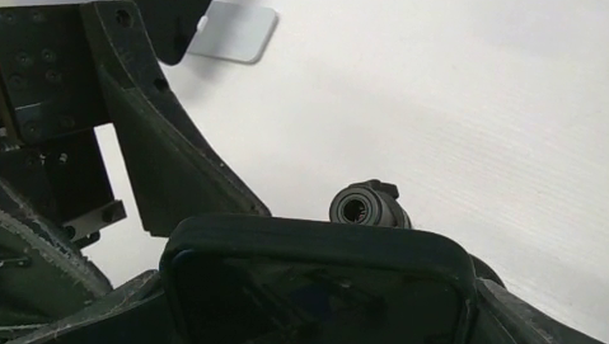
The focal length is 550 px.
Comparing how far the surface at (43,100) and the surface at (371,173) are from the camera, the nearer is the surface at (43,100).
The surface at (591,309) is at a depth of 38 centimetres.
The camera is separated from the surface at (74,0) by 72 centimetres.
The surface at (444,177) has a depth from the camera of 46 centimetres.
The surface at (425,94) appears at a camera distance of 49 centimetres.
